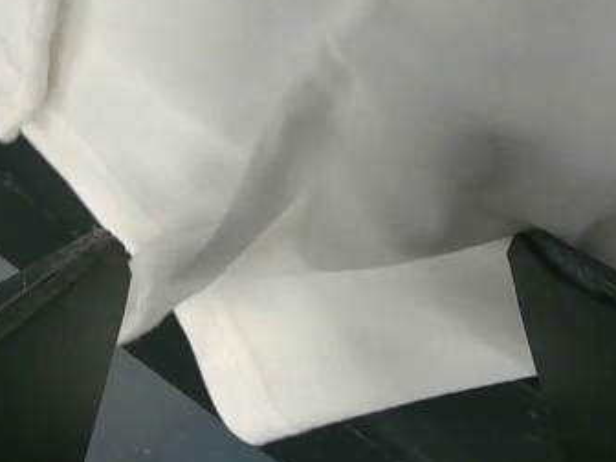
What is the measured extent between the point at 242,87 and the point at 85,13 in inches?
1.83

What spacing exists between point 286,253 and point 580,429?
0.289ft

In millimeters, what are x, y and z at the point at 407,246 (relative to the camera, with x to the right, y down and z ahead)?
(22, 3, 162)

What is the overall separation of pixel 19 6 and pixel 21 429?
0.121 metres

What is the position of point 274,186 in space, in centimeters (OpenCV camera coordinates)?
(-0.8, -1.1, 16.9)

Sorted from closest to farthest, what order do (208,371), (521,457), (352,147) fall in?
(352,147), (521,457), (208,371)

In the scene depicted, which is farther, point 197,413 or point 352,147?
point 197,413

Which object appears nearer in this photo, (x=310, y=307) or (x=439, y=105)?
(x=439, y=105)

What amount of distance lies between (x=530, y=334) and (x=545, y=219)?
23mm

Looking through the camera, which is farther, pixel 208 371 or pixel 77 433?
pixel 208 371

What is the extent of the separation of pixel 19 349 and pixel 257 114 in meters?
0.079

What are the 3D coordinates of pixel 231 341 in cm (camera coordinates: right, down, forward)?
(-2.2, 3.2, 21.8)

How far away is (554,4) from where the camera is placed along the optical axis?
113mm

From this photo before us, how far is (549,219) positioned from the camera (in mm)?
141

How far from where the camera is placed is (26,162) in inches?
8.79

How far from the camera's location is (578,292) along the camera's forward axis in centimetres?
11.7

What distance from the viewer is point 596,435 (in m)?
0.111

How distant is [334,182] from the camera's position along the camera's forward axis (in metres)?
0.162

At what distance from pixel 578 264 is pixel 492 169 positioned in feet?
0.088

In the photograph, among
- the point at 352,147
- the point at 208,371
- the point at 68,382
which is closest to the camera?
the point at 68,382

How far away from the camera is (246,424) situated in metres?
0.235

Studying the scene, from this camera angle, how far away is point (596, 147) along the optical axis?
4.97 inches

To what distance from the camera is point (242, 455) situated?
0.902ft
